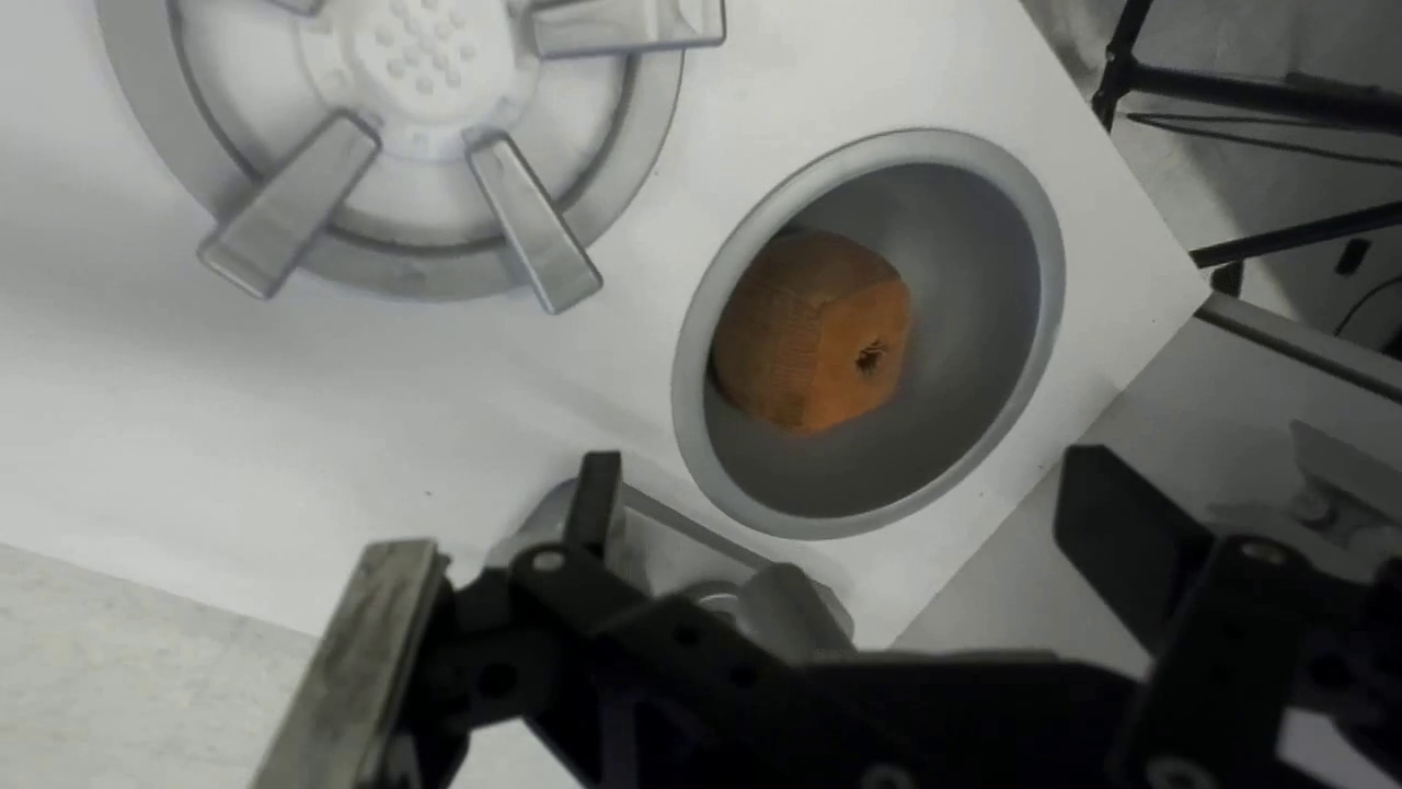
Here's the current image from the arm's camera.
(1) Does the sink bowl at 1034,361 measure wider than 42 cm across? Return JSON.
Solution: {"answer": false}
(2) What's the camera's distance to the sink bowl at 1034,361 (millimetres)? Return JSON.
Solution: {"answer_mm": 344}
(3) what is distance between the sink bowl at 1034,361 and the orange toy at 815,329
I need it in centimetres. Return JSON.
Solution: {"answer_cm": 10.9}
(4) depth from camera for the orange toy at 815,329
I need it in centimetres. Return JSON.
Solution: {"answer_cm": 30.1}
